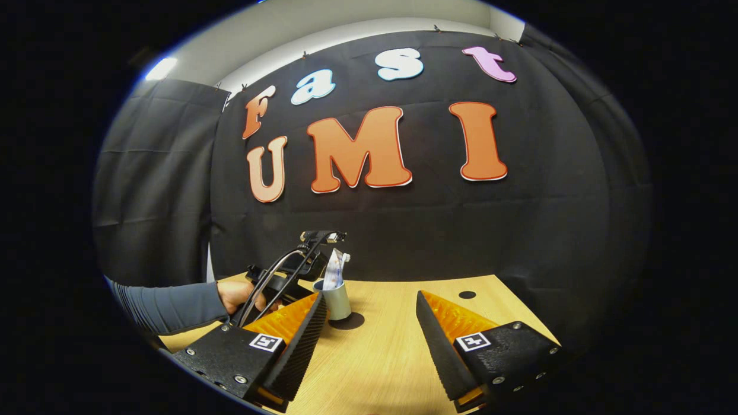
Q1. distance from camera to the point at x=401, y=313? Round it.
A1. 0.40 m

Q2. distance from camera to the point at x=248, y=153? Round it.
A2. 0.78 m

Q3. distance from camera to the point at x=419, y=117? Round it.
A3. 0.51 m

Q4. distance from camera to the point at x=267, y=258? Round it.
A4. 0.79 m

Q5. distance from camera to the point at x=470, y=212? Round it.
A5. 0.50 m

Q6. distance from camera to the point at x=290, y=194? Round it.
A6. 0.71 m

